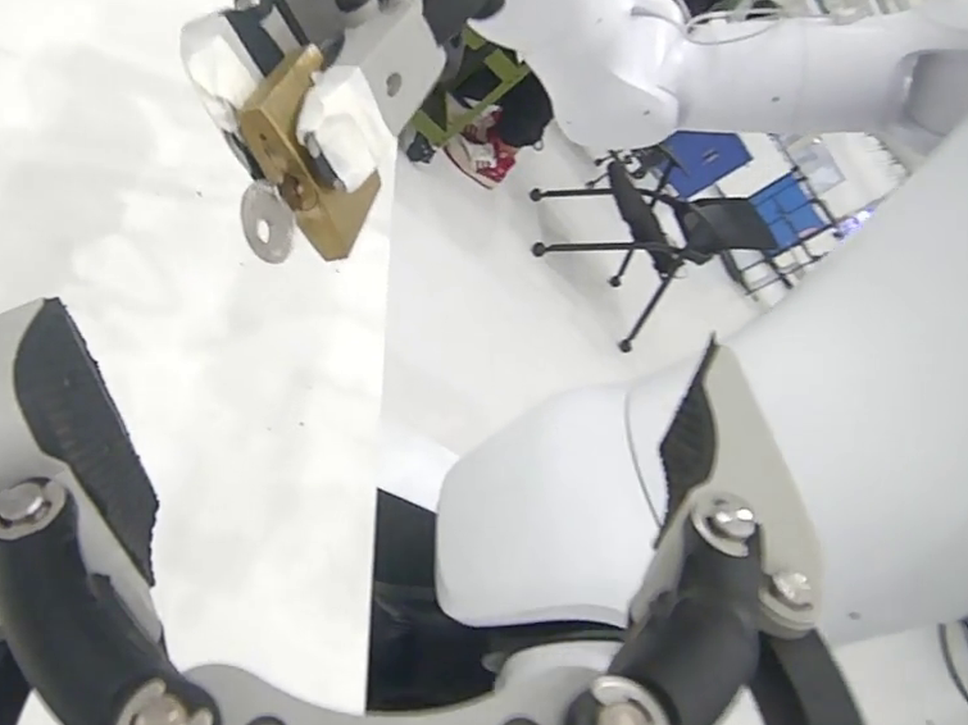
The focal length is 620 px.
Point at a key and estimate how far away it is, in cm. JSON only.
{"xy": [264, 224], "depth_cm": 13.6}
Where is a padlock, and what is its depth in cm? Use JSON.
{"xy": [307, 177], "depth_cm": 14.3}
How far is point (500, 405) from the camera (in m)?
1.870
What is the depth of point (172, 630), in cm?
28.0
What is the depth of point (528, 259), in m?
2.591
